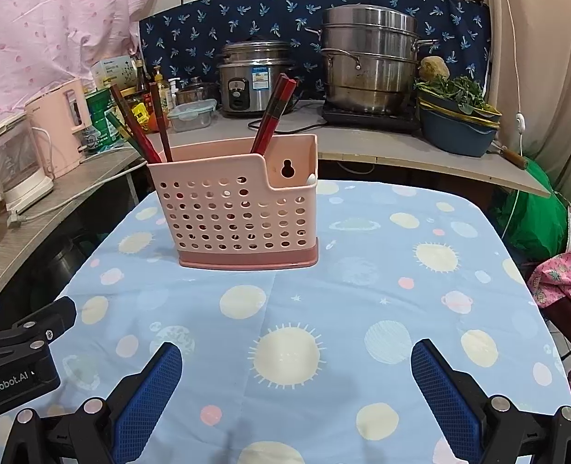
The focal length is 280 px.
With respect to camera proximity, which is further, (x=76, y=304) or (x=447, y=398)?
(x=76, y=304)

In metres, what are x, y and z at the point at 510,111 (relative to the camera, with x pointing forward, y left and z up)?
(0.737, -0.811, 0.480)

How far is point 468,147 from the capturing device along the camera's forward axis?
597mm

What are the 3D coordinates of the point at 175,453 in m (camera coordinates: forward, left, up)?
(0.167, 0.094, -0.176)

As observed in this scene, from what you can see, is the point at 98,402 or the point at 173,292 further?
the point at 173,292

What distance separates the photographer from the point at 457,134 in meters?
0.581

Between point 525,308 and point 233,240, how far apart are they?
0.379m

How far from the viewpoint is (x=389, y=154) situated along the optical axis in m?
0.585

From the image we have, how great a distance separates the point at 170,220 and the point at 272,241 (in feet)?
0.417

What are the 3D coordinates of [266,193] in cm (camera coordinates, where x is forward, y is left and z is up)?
(29.1, 1.9, 3.9)

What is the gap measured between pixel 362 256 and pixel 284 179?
0.137m

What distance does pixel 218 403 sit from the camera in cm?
20.7

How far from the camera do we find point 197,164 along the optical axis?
10.77 inches

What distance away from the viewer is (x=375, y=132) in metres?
0.727

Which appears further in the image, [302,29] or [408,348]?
[302,29]

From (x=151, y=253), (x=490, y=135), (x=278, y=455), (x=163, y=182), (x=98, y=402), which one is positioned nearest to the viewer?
(x=98, y=402)

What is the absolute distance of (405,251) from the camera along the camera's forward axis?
35.5 cm

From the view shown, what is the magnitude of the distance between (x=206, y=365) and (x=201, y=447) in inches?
3.20

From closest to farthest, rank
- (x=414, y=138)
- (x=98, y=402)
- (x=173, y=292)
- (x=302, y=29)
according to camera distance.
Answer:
(x=98, y=402)
(x=173, y=292)
(x=414, y=138)
(x=302, y=29)

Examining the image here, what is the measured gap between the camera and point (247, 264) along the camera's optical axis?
34.6 centimetres

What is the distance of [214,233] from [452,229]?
35.2 cm

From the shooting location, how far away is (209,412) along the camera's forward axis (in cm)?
20.0

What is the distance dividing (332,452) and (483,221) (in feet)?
1.473
